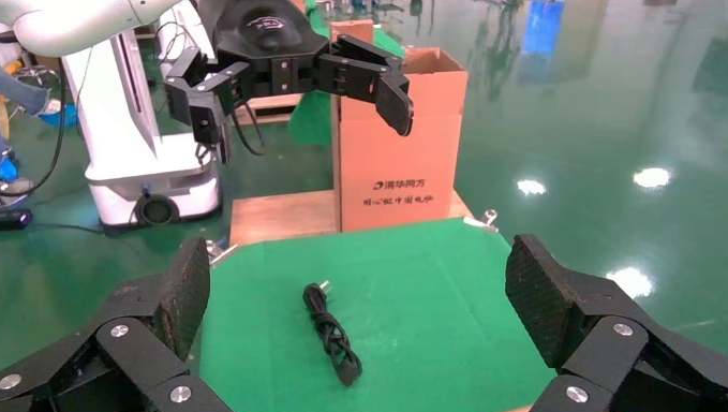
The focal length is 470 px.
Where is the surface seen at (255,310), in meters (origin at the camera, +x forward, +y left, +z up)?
(0.777, 0.184, -0.178)

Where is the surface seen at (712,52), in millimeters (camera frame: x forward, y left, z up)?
(3906, -2729, 1204)

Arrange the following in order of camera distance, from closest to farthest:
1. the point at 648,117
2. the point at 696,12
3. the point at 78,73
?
the point at 78,73
the point at 648,117
the point at 696,12

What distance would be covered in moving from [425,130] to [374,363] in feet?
3.067

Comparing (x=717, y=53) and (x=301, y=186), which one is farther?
(x=717, y=53)

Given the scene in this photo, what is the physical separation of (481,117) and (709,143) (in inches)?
46.44

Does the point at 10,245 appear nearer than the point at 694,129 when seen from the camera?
Yes

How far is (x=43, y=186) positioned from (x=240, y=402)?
245.9 cm

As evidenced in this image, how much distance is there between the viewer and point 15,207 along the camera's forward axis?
2.239 meters

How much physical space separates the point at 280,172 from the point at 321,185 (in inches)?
10.49

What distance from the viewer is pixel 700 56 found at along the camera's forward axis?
380.9cm

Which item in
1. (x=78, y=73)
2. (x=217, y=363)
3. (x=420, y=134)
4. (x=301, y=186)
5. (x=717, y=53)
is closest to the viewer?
(x=217, y=363)

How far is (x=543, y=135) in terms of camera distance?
8.779ft

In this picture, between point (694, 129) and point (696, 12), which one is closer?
point (694, 129)

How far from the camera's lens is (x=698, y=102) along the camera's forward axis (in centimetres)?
309.5

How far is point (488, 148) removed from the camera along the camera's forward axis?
2.546 m

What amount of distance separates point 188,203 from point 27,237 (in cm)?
76.2

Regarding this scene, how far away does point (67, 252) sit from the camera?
1.966 m

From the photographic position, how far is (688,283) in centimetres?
170.2

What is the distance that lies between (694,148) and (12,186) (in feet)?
11.789

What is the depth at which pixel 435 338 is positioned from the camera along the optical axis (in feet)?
2.416

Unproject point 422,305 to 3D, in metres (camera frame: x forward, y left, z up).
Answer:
(0.798, -0.099, -0.169)

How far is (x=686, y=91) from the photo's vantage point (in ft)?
10.654
